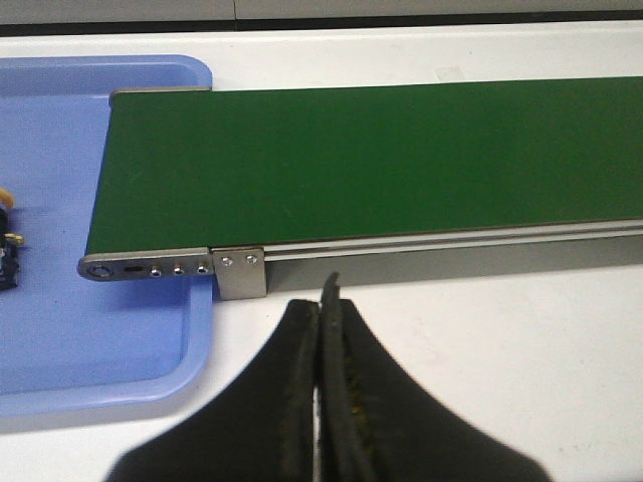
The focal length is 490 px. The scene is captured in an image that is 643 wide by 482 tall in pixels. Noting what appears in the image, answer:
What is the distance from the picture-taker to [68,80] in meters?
0.464

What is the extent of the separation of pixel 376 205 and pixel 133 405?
206mm

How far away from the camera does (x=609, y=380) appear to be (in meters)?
0.353

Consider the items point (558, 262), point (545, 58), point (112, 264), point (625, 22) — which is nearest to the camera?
point (112, 264)

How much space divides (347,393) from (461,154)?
320mm

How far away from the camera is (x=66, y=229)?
39.2 centimetres

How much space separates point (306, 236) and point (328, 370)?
232 mm

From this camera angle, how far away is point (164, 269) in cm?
31.6

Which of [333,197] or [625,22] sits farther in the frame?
[625,22]

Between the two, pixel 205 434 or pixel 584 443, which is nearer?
pixel 205 434

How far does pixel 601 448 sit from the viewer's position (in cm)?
32.6

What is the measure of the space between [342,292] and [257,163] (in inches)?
4.65

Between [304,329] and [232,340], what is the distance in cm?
26.6

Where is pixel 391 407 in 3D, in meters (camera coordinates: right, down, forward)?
(0.010, 0.027, 0.072)

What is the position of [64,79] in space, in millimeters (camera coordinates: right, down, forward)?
(-240, -130, 463)

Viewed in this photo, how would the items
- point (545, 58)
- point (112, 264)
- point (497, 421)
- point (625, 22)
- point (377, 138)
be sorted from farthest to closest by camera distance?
point (625, 22), point (545, 58), point (377, 138), point (497, 421), point (112, 264)

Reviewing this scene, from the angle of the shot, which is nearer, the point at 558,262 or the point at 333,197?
the point at 333,197

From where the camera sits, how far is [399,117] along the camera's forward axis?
39.2cm

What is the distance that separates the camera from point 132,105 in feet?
1.252

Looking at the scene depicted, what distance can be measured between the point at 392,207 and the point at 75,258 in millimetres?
242

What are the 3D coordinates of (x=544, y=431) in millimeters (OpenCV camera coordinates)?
(148, 142, 331)

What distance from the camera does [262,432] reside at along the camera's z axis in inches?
2.52

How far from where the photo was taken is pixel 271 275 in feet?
1.256
